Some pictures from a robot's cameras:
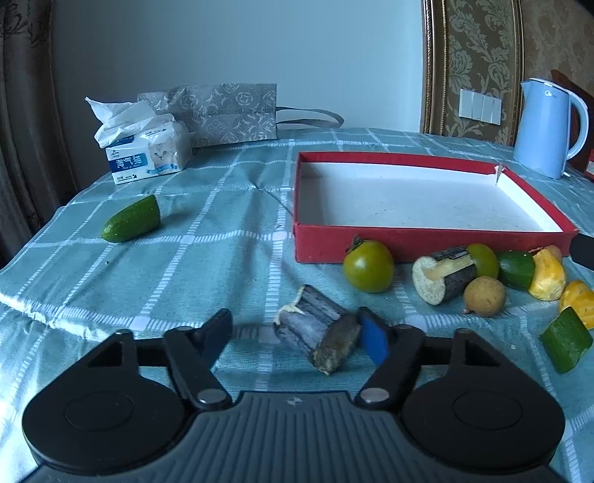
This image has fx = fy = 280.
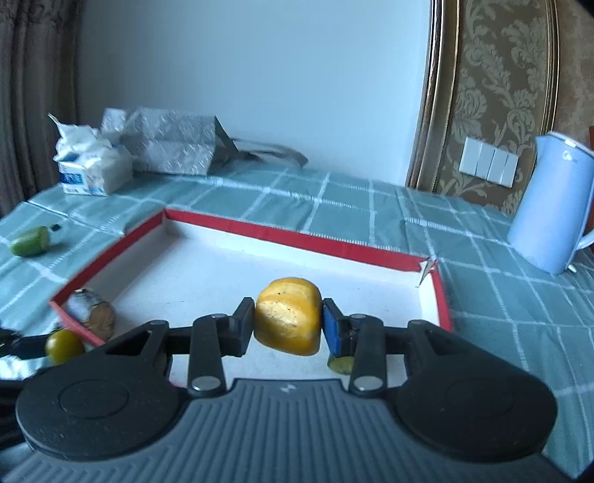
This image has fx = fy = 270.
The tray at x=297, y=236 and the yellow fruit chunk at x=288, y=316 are 0.181 meters apart.
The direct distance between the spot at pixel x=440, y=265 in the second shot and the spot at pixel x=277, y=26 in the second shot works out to 0.682 meters.
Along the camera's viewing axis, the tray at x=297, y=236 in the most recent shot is 0.294 meters out.
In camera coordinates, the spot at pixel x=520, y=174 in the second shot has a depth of 0.533 meters.
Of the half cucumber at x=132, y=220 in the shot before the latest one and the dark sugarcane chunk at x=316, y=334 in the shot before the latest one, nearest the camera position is the dark sugarcane chunk.
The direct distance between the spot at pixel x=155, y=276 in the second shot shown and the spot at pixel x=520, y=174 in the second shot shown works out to 0.837 meters.
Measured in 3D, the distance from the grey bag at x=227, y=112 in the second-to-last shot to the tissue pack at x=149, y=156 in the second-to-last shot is 0.189 meters.
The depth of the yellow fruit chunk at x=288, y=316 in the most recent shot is 0.117 meters.
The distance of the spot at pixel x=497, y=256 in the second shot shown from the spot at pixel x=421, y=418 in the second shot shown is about 0.445 meters.
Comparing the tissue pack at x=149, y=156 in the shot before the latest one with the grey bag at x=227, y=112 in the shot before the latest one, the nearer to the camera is the tissue pack.
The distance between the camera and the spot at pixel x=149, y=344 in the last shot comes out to 0.071 meters.
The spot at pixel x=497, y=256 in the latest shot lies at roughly 0.355 meters from the camera.
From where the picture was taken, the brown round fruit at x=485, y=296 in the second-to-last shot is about 0.146 meters away.
